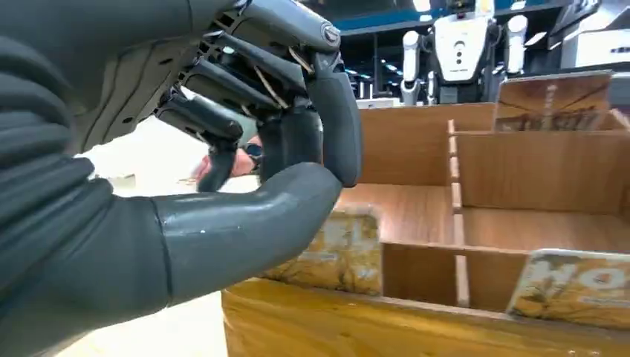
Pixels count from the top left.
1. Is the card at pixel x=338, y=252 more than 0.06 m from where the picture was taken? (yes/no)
Yes
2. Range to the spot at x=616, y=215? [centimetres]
~20.1 cm
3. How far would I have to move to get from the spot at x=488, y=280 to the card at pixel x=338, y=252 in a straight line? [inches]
~2.7 in
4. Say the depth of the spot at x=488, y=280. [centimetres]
~13.8 cm
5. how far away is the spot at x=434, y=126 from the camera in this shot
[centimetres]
~25.1 cm
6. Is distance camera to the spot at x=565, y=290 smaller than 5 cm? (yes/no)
No
